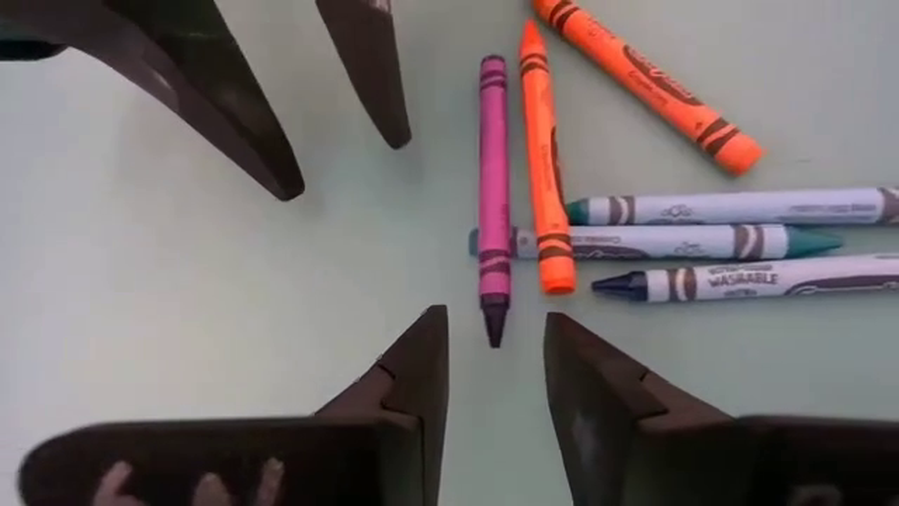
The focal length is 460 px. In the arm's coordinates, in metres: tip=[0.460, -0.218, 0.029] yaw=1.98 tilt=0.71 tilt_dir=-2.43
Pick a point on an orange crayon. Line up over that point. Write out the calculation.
Orange crayon: pixel (735, 149)
Going straight down, the gripper lands at: (496, 335)
Gap right in the image ≈ 0.063 m
Gap up in the image ≈ 0.045 m
Image right, in the arm's axes = (cos(yaw), sin(yaw)) = (cos(1.98), sin(1.98)) = (-0.398, 0.917)
Image up, in the arm's axes = (-sin(yaw), cos(yaw)) = (-0.917, -0.398)
Move = gap right · image right + gap up · image up = 0.063 · (-0.398, 0.917) + 0.045 · (-0.917, -0.398) = (-0.066, 0.040) m
Target = tip + move = (0.460, -0.218) + (-0.066, 0.040) = (0.394, -0.178) m
Distance to move = √((-0.066)² + 0.040²) = 0.077 m
Lined up to begin with (within 0.02 m)? 0.077 ≥ 0.02, so no
